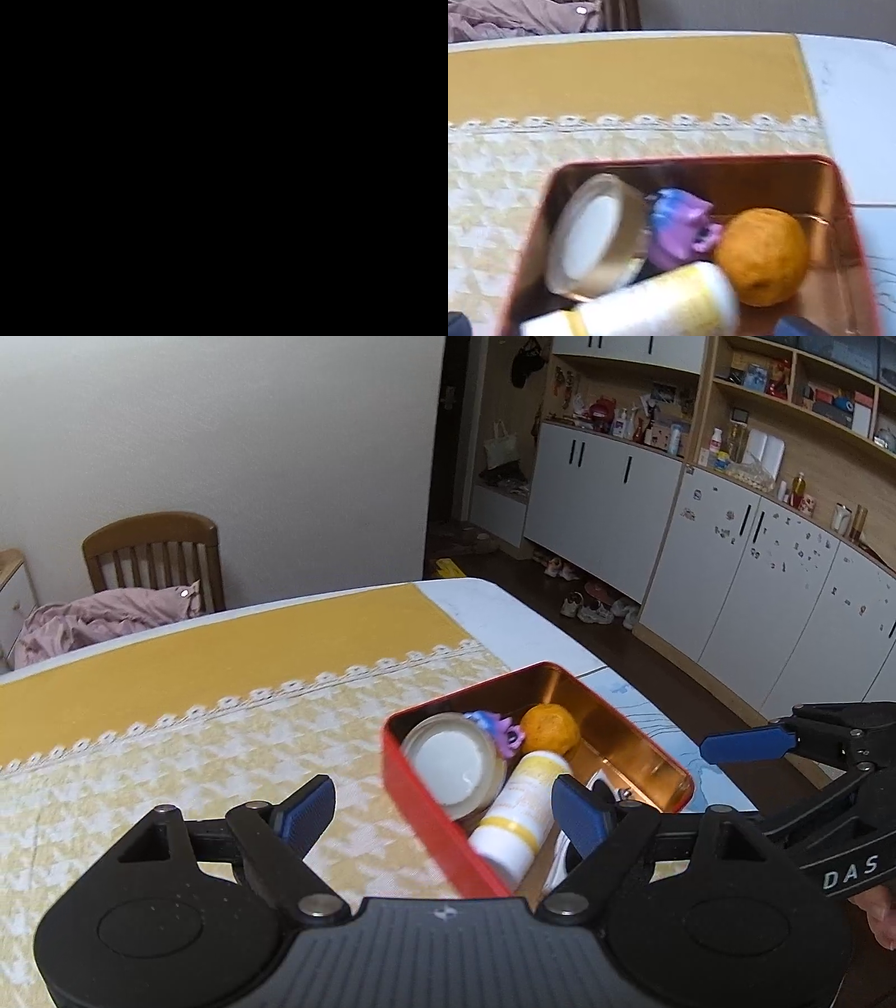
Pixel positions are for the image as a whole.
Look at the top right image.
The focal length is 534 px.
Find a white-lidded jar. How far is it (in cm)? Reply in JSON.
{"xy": [594, 233], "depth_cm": 30.9}
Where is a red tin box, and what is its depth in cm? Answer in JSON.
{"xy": [865, 272], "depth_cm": 24.3}
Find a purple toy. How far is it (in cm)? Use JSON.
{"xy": [679, 224], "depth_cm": 30.1}
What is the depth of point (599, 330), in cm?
25.4
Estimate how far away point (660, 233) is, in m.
0.299
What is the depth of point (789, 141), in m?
0.422
